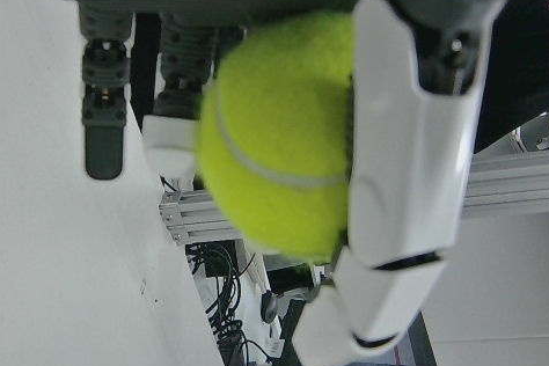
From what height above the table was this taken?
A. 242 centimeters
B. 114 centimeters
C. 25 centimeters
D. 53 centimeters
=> C
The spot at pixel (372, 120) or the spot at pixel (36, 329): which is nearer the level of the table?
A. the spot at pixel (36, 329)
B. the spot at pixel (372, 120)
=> A
